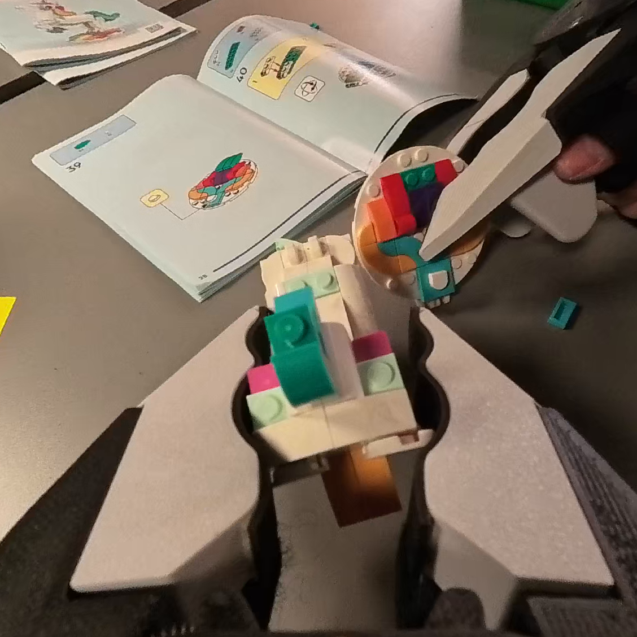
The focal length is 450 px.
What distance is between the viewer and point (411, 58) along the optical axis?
0.370m

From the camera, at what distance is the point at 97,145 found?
312 mm

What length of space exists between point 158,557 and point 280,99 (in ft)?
1.007

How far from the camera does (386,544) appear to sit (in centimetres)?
15.1

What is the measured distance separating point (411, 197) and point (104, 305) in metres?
0.154

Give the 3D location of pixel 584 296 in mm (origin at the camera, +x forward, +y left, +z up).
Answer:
(214, -130, 9)

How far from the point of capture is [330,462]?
0.094 meters

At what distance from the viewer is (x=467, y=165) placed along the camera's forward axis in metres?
0.200

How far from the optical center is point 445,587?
0.232 ft

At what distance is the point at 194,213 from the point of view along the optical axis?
0.265 metres

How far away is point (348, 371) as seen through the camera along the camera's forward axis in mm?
86

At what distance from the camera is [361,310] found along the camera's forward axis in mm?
122

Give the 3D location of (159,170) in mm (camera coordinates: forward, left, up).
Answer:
(290, 93, 85)

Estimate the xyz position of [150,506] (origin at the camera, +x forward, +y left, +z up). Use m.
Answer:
(0.072, 0.026, -0.031)
